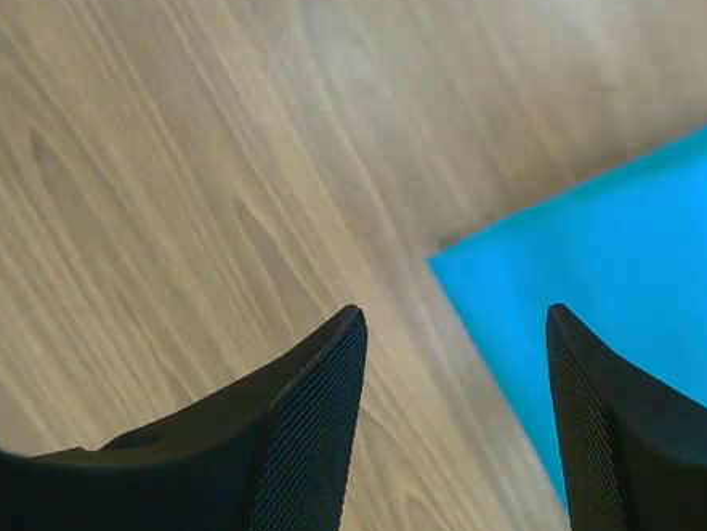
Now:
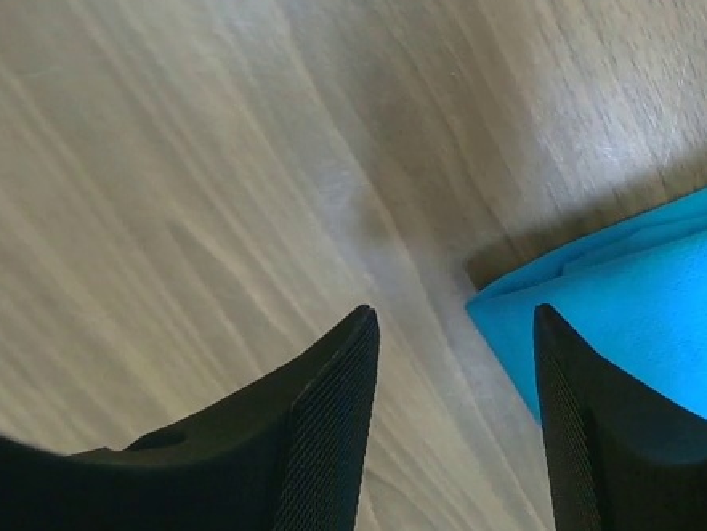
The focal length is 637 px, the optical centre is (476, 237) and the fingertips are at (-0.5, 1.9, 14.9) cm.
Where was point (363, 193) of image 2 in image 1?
[362, 181]
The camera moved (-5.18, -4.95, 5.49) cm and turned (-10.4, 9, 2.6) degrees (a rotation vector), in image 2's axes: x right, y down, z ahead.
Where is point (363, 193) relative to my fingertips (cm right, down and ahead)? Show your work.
In image 1: (362, 181)
Lens distortion: small
Corrected for the turn = (362, 181) rotated by (10.4, -9, -2.6) degrees = (243, 64)
Shift in y = 64 - 193 = -129 px
Pixels from centre = 64 - 237 = -173 px
Depth = (focal length * move down - pixels from centre * move ahead) / shift = (637 * (-4.95) - (-173) * 5.49) / (-129) = (-3153.15 - (-949.77)) / (-129) = -2203.38 / (-129) = 17.1 cm
Right of the camera = (x - centre x) * depth / focal length = (363 - 476) * 17.1 / 637 = -3.0 cm
Down from the camera = (y - centre y) * depth / focal length = (193 - 237) * 17.1 / 637 = -1.2 cm
Offset = (right, down, depth) - fingertips = (-3.0, -1.2, 17.1) - (-0.5, 1.9, 14.9) = (-2.5, -3.1, 2.2) cm
Between the fingers? no
